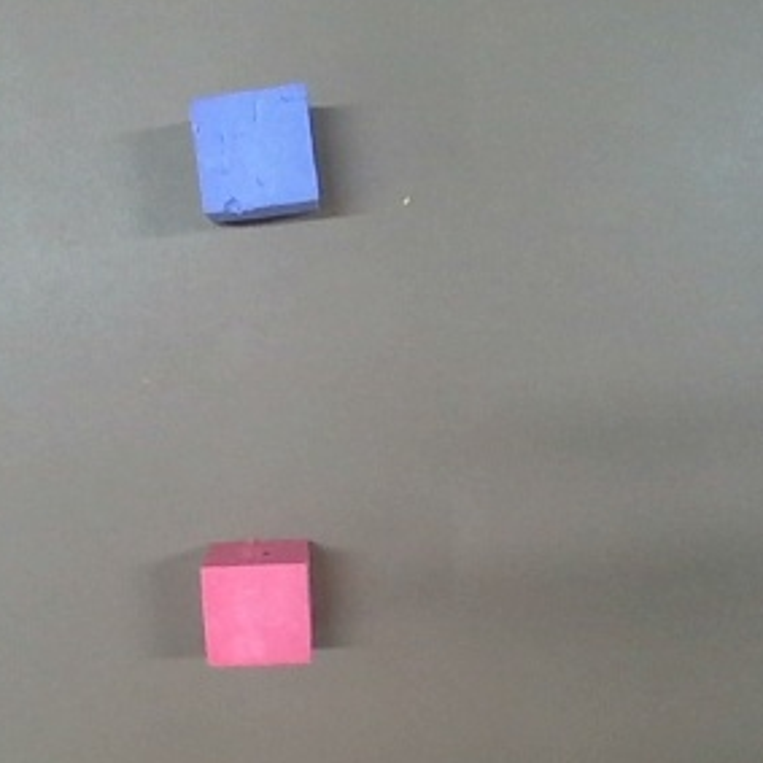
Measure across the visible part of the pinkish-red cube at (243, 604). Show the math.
Actual size ≈ 6.3 cm
Edge pixels: (200, 606), (311, 601)
Apparent size = √((311 - 200)² + (606 - 601)²) = 111 px
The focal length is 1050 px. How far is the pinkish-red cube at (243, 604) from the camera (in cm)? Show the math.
Depth = focal length × actual size / apparent size = 1050 × 6.3 / 111 = 59.6 cm
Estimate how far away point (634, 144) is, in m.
0.590
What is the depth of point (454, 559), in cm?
64.2
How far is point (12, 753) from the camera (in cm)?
67.9
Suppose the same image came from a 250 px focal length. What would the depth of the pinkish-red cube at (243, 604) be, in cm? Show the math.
Depth = focal length × actual size / apparent size = 250 × 6.3 / 111 = 14.2 cm
